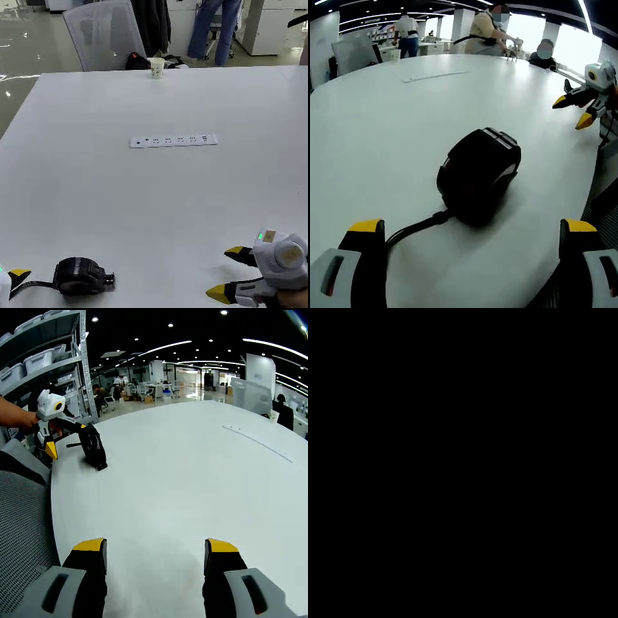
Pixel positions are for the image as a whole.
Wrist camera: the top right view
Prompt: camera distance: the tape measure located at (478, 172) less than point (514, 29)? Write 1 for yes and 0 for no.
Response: 1

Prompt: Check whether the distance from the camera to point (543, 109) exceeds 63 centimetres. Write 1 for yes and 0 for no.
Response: 0

